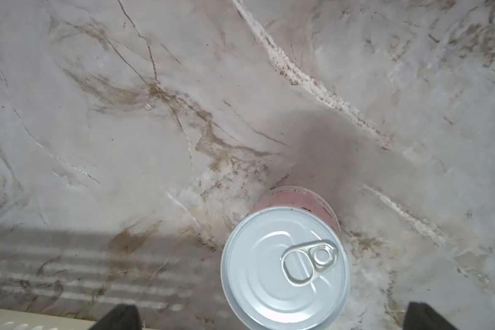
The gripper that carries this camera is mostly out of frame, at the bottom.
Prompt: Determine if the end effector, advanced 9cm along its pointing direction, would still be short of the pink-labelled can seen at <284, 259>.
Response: No.

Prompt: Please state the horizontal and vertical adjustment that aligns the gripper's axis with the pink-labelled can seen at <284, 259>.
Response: Right 0.5cm / down 3.3cm.

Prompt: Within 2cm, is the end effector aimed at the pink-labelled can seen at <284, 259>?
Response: No.

